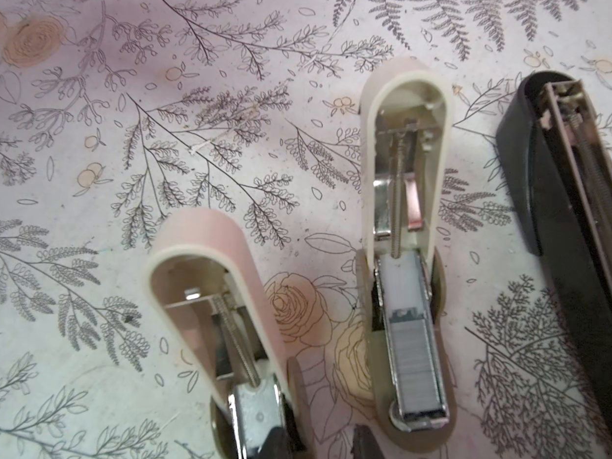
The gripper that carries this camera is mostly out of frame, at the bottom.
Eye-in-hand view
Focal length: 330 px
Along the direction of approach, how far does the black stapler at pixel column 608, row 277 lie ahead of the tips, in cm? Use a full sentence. In the gripper's forward direction, the gap from the tips to the black stapler at pixel column 608, row 277 measures 2.8 centimeters.
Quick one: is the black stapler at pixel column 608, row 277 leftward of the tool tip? no
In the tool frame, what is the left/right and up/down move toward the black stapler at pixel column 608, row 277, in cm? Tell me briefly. Move 9.3 centimeters right and 3.5 centimeters up.
